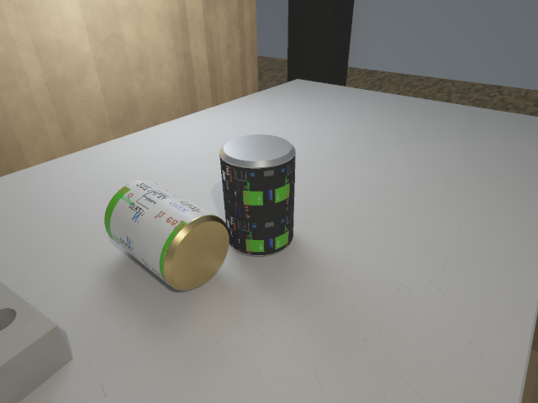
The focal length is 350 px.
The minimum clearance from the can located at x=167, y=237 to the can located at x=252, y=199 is 0.6 inches.
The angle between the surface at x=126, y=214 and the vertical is 45°.
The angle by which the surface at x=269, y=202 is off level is 90°.
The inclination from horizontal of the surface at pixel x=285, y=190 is 90°.
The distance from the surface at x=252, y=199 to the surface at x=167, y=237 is 3.3 inches.
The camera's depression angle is 32°.
